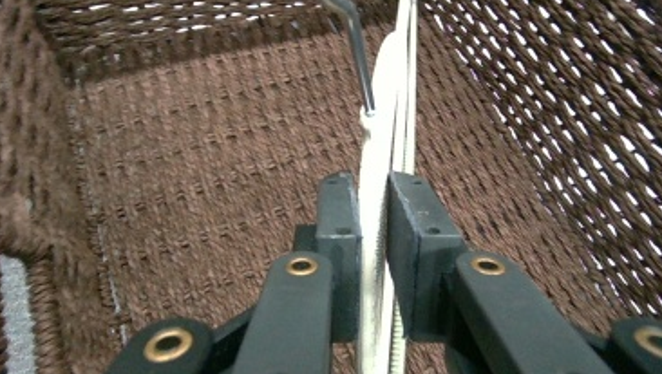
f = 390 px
estimated depth of the surface at (120, 179) (inches):
8.3
the surface at (657, 203) vs the surface at (491, 46) farther:
surface at (491, 46)
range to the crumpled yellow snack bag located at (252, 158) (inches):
no crumpled yellow snack bag visible
camera-to-basket floor located at (208, 141) distance (inches):
8.9
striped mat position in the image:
striped mat not found
